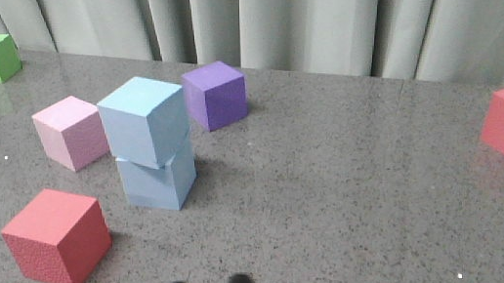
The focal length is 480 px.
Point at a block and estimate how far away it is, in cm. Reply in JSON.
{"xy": [57, 238], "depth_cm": 40.3}
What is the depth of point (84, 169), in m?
0.583
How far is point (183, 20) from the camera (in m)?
0.789
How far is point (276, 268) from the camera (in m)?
0.428
